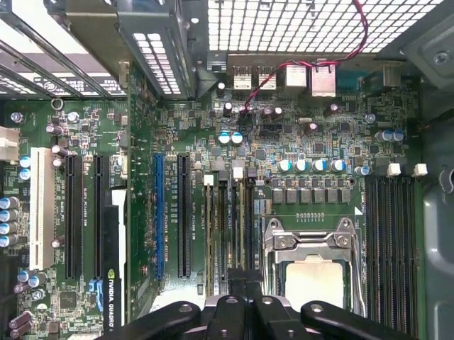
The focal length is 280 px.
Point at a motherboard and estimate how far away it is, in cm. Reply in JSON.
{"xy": [295, 189], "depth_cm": 21.4}
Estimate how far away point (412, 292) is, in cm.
21.4
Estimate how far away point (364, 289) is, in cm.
21.4
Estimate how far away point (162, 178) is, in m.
0.210
